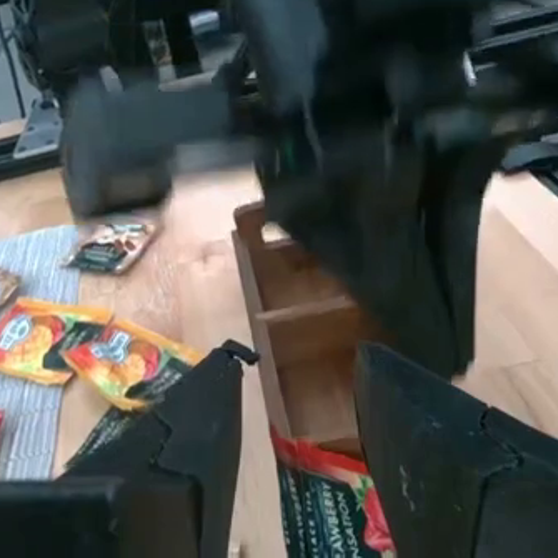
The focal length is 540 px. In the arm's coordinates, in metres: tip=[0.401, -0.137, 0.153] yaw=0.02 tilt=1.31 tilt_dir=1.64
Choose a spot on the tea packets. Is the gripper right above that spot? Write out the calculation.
Tea packets: pixel (62, 343)
Going straight down, the gripper lands: below the image
Error right in the image ≈ -0.152 m
Error up in the image ≈ 0.177 m
Image right, in the arm's axes = (cos(yaw), sin(yaw)) = (cos(0.02), sin(0.02)) = (1.000, 0.020)
Image up, in the arm's axes = (-sin(yaw), cos(yaw)) = (-0.020, 1.000)
Move = error right * image right + error up * image up = -0.152 * (1.000, 0.020) + 0.177 * (-0.020, 1.000) = (-0.156, 0.174) m
Goal = tip + move = (0.401, -0.137) + (-0.156, 0.174) = (0.245, 0.037) m
Distance to move = sqrt((-0.156)^2 + 0.174^2) = 0.234 m
Lined up (within 0.02 m)? 0.234 >= 0.02, so no
